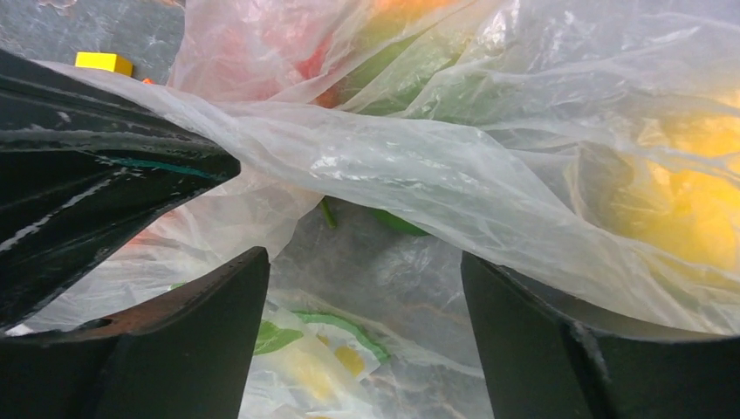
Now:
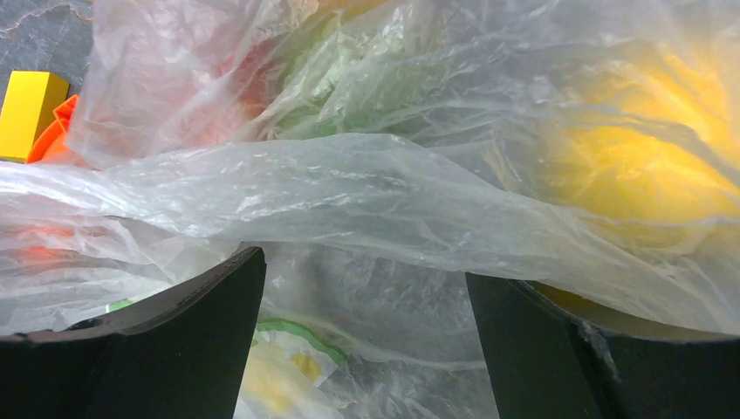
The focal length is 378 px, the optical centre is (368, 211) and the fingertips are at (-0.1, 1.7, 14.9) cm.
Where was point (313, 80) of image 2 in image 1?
[400, 75]
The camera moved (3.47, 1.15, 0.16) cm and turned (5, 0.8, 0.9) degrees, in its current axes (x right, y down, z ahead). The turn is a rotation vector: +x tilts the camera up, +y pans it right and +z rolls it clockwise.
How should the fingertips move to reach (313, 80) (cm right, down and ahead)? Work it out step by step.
Same point in image 1: (400, 75)
Lens distortion: small
With the camera's turn undone = (400, 75) rotated by (-5, -0.8, -0.9) degrees = (392, 111)
Disparity in x = 392 - 313 = 79 px
Pixels from centre = 392 - 368 = 24 px
Depth = (focal length * move right - pixels from centre * move ahead) / disparity = (378 * 3.47 - 24 * 0.16) / 79 = (1311.66 - 3.84) / 79 = 1307.82 / 79 = 16.6 cm
Right of the camera = (x - centre x) * depth / focal length = (313 - 368) * 16.6 / 378 = -2.4 cm
Down from the camera = (y - centre y) * depth / focal length = (80 - 211) * 16.6 / 378 = -5.8 cm
Offset = (right, down, depth) - fingertips = (-2.4, -5.8, 16.6) - (-0.1, 1.7, 14.9) = (-2.3, -7.5, 1.7) cm
Between the fingers? no
